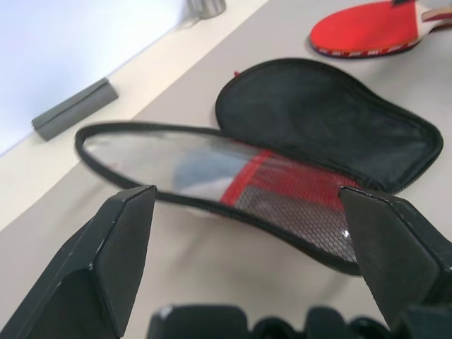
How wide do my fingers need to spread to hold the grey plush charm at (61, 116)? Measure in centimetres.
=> ~5.0cm
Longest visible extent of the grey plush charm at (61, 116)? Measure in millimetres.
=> ~170mm
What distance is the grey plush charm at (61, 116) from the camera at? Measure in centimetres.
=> ~54.1cm
